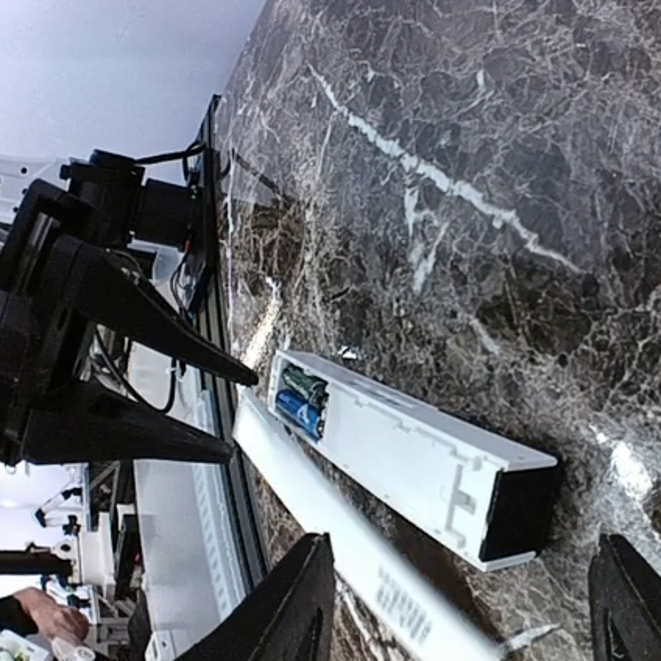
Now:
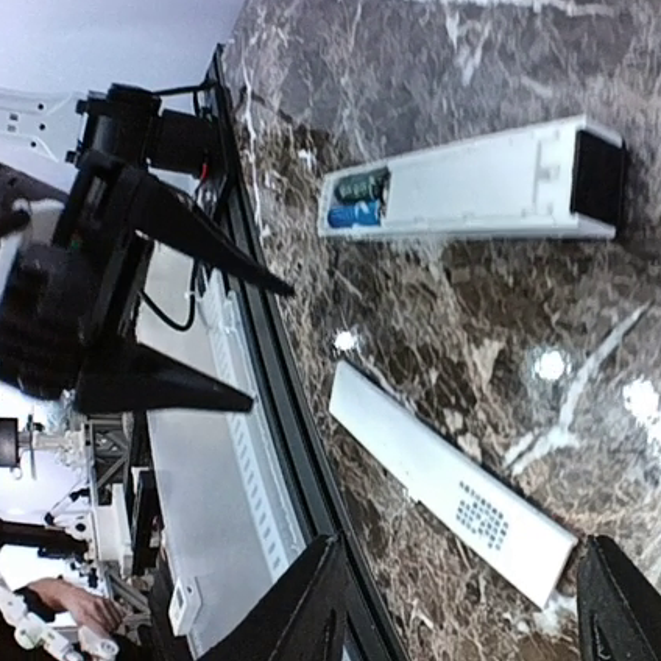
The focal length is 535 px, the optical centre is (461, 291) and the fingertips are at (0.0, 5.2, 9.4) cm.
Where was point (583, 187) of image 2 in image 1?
[497, 531]
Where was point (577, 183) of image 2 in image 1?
[490, 528]
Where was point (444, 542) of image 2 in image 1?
out of view
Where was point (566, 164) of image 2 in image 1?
[483, 503]
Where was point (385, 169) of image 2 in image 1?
[324, 385]
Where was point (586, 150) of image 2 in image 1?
[508, 489]
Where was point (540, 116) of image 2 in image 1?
[483, 373]
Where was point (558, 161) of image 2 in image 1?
[476, 495]
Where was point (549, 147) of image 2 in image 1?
[469, 474]
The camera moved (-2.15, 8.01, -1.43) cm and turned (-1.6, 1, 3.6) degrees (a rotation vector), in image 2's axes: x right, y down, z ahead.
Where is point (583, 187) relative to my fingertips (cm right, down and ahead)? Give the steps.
In image 1: (497, 531)
Lens distortion: noticeable, but triangulation still works here
With the camera's turn undone = (497, 531) rotated by (1.6, -1, -3.6) degrees = (502, 511)
Disparity in y = 511 - 187 = 324 px
Pixels from centre = 511 - 291 = 220 px
Depth = (focal length * move down - pixels from centre * move ahead) / disparity = (535 * 8.01 - 220 * (-1.43)) / 324 = (4285.35 - (-314.6)) / 324 = 4599.95 / 324 = 14.2 cm
Right of the camera = (x - centre x) * depth / focal length = (583 - 461) * 14.2 / 535 = 3.2 cm
Down from the camera = (y - centre y) * depth / focal length = (187 - 291) * 14.2 / 535 = -2.8 cm
From the fingertips = (right, down, depth) - fingertips = (3.2, -2.8, 14.2) - (0.0, 5.2, 9.4) = (3.2, -8.0, 4.8) cm
Between the fingers? no
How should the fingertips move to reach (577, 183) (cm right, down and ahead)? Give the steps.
In image 1: (490, 528)
Lens distortion: noticeable, but triangulation still works here
With the camera's turn undone = (490, 528) rotated by (1.6, -1, -3.6) degrees = (495, 508)
Disparity in y = 508 - 183 = 325 px
Pixels from centre = 508 - 291 = 217 px
Depth = (focal length * move down - pixels from centre * move ahead) / disparity = (535 * 8.01 - 217 * (-1.43)) / 325 = (4285.35 - (-310.31)) / 325 = 4595.66 / 325 = 14.1 cm
Right of the camera ~ 3.2 cm
Down from the camera ~ -3.0 cm
From the fingertips = (right, down, depth) - fingertips = (3.2, -3.0, 14.1) - (0.0, 5.2, 9.4) = (3.2, -8.2, 4.7) cm
Between the fingers? no
